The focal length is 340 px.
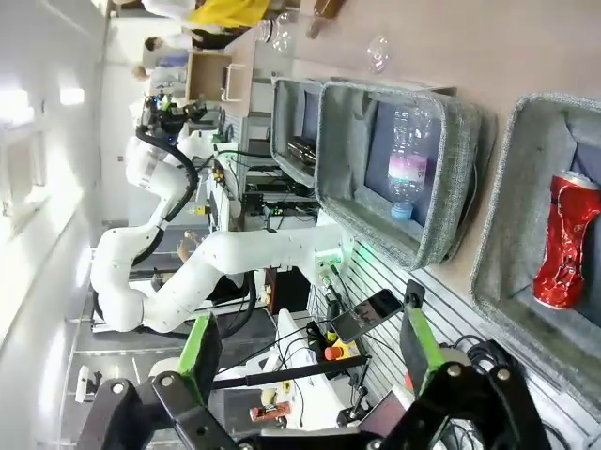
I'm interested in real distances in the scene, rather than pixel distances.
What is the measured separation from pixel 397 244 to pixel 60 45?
3667mm

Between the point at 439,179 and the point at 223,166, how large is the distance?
7.428ft

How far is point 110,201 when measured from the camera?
14.108 ft

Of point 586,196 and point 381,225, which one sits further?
point 381,225

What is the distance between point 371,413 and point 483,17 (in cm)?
82.7

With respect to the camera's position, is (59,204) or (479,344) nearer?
(479,344)

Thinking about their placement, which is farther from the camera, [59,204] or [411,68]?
[59,204]

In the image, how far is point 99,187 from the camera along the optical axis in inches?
162.96

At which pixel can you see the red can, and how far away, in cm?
(563, 239), 24.5 cm

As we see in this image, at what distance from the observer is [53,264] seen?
2.611m

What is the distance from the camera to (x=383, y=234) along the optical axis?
1.649ft

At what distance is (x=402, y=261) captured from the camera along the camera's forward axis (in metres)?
0.438

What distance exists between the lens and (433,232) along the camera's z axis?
1.260 feet

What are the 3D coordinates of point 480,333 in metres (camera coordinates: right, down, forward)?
(0.327, 0.186, 0.543)

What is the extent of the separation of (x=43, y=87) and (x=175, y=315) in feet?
9.298

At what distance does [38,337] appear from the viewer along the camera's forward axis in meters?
2.096

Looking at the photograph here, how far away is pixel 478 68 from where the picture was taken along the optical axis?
1.206 feet

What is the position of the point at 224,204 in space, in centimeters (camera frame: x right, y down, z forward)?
(-55.2, -19.3, 242.8)
